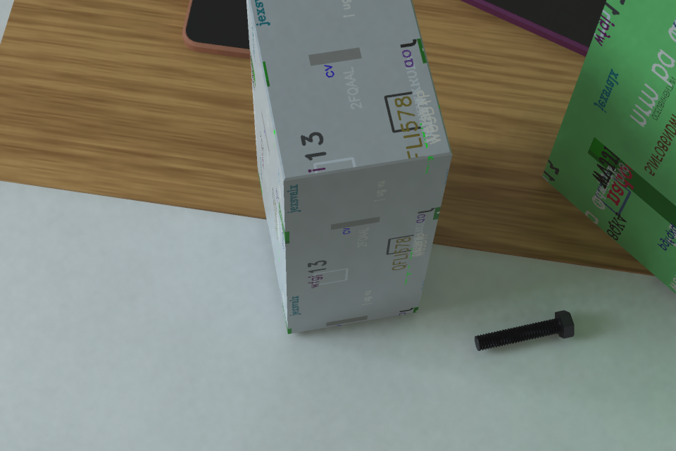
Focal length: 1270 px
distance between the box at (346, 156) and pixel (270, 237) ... 17.2 cm
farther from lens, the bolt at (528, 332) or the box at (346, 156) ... the bolt
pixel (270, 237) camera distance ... 64.9 cm
